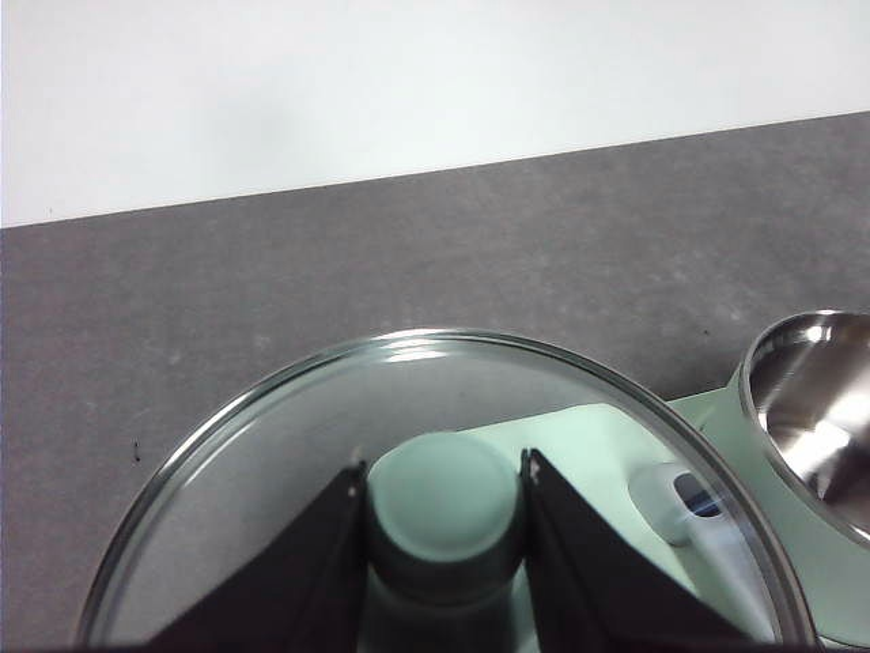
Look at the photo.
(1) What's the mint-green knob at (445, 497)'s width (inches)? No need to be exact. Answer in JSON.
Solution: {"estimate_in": 1}
